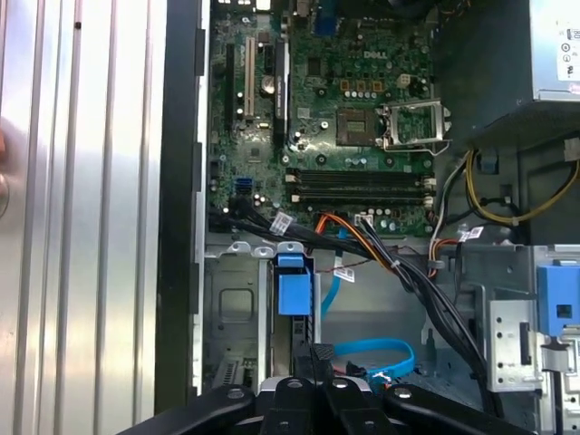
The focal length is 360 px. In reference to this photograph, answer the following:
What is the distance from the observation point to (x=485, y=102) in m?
0.315

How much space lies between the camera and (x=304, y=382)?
124 mm

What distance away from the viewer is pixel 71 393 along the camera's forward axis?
14.59 inches

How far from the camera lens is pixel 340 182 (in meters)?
0.380

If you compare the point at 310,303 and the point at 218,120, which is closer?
the point at 310,303

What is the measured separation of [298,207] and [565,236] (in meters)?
0.258

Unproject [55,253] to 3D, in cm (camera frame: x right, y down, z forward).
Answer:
(-24.9, 3.2, 38.0)

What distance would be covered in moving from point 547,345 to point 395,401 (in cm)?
19.6

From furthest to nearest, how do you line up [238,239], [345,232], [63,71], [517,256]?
[63,71], [238,239], [345,232], [517,256]

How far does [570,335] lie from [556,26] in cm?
22.3

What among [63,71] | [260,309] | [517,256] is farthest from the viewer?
[63,71]

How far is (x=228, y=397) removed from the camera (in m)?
0.110

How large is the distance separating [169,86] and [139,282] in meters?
0.235

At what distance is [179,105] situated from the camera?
8.81 inches

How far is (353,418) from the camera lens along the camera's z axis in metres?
0.094

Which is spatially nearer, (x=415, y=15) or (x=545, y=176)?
(x=415, y=15)

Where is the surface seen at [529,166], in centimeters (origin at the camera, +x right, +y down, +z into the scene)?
(26.8, -6.3, 39.6)

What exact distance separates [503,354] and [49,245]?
0.430 m

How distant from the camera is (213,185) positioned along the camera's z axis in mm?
369

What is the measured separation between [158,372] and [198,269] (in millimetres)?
65

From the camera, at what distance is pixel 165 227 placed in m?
0.218

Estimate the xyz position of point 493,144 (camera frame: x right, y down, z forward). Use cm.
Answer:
(21.0, -8.0, 36.5)

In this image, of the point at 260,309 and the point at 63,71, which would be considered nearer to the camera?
the point at 260,309
